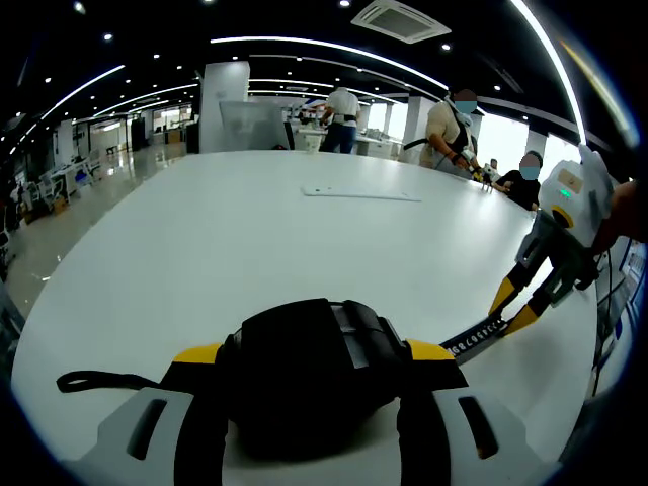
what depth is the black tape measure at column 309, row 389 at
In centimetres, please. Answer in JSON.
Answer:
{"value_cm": 6.1}
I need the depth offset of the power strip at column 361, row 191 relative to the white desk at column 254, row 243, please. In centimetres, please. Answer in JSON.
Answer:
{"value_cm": 22.7}
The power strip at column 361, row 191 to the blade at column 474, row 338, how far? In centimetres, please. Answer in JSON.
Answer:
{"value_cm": 40.9}
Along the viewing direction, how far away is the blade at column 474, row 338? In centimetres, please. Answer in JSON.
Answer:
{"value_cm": 14.7}
